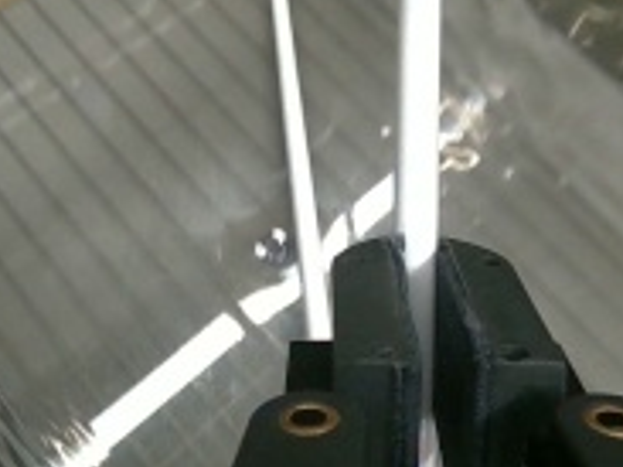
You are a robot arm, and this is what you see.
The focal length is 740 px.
### I want to know how far the point at column 611, row 110 is from the camera.
a. 8.3 inches
b. 11.8 inches
a. 8.3 inches

### depth of the point at column 192, row 243
a. 7.8 inches
b. 16.4 inches
a. 7.8 inches

### Estimate the distance between the camera and the point at column 1, row 424.
a. 6.7 inches
b. 4.8 inches
a. 6.7 inches

### From where the camera is, is the point at column 15, row 308 the more distant one compared to the point at column 52, row 11?
a. No
b. Yes
a. No

### Roughly how far is the point at column 192, row 243 from the point at column 154, row 155 in the actual scene (inches)?
1.1 inches

### Tell me if the point at column 154, row 155 is nearer to the camera than 10 inches.
a. Yes
b. No
a. Yes

### What is the distance between the camera and the point at column 178, row 267?
a. 4.0 inches
b. 2.0 inches
c. 14.9 inches
d. 7.7 inches
d. 7.7 inches

